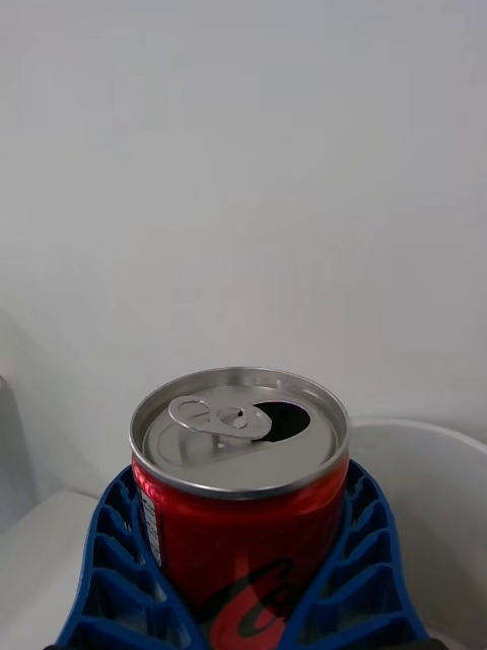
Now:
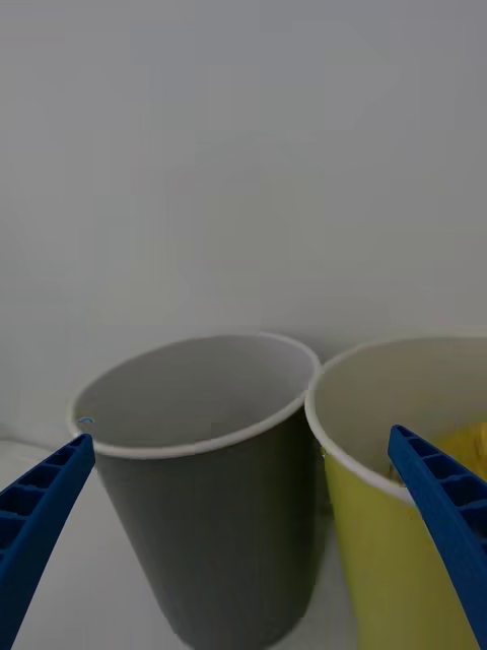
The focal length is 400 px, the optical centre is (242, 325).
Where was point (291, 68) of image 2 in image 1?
[464, 89]
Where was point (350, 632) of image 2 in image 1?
out of view
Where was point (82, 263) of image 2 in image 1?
[180, 341]
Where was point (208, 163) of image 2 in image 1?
[336, 223]
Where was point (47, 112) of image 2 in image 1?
[126, 181]
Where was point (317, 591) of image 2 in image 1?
out of view
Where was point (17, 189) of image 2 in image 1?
[101, 266]
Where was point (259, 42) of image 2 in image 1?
[409, 60]
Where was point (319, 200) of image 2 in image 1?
out of view
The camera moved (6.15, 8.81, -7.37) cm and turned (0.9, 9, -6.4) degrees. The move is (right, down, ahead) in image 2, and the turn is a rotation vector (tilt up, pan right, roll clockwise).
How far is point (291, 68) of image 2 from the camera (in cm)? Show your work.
Same point in image 1: (464, 89)
Lens distortion: small
With the camera's turn undone = (464, 89) rotated by (-0.9, -9, 6.4) degrees = (408, 135)
Disparity in x = 408 - 291 = 117 px
Pixels from centre = 408 - 242 = 166 px
Depth = (focal length · move right - pixels from centre · move ahead) / disparity = (400 · 6.15 - 166 · (-7.37)) / 117 = (2460 - (-1223.42)) / 117 = 3683.42 / 117 = 31.5 cm
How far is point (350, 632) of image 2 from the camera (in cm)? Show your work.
Same point in image 1: out of view, so can't triangulate
Estimated depth ≈ 34.0 cm
